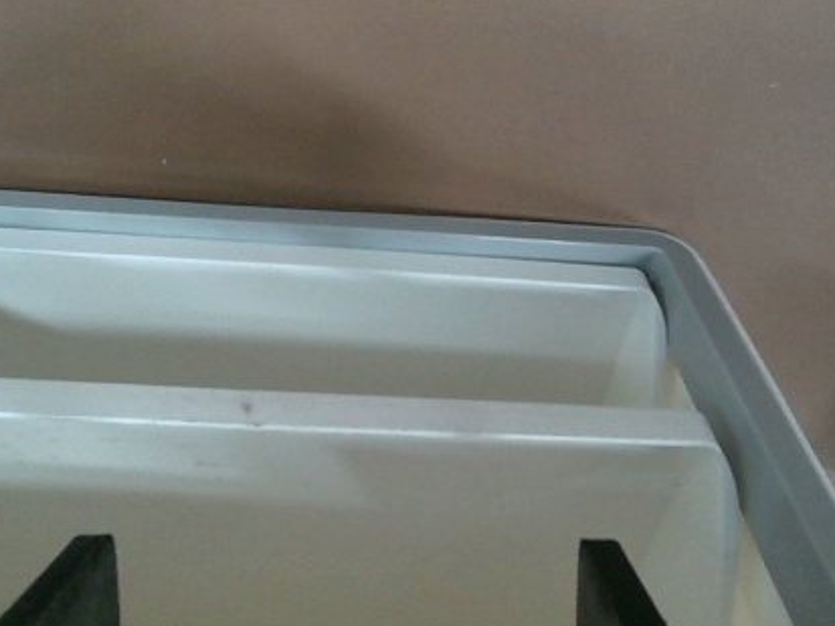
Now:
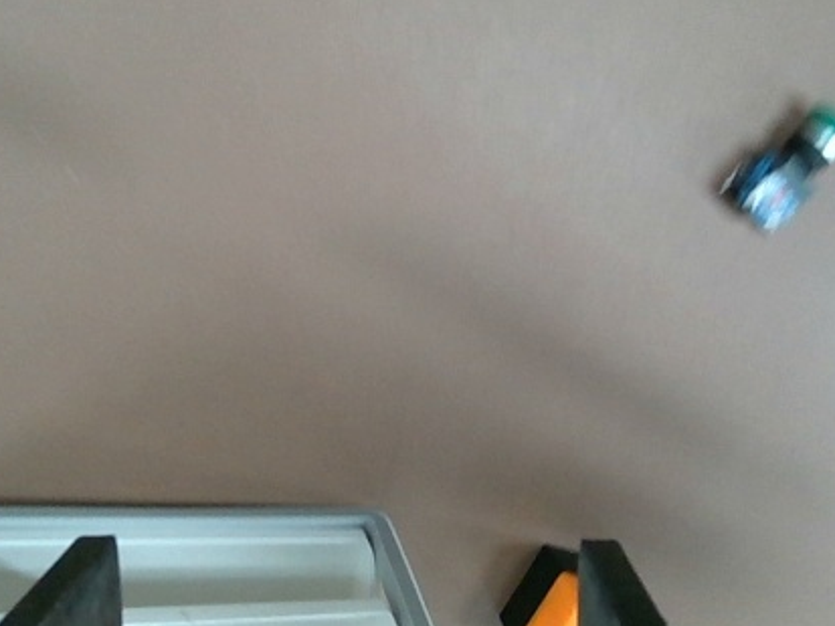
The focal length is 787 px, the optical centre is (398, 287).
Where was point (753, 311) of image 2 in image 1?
out of view
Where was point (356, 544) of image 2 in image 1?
[626, 297]
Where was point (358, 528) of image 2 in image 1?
[631, 267]
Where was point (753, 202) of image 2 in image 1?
out of view
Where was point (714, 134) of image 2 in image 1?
out of view
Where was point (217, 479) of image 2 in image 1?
[346, 154]
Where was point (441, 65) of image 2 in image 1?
out of view
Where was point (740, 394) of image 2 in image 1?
out of view
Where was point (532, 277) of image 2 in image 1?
out of view
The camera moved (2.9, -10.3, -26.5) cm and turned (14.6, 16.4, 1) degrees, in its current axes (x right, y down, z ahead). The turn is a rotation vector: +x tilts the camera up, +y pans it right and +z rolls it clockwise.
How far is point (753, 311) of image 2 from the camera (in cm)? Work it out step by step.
In image 1: out of view, so can't triangulate
Depth by eye ≈ 55.1 cm
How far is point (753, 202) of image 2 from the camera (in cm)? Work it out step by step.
In image 1: out of view, so can't triangulate
Depth by eye ≈ 48.8 cm
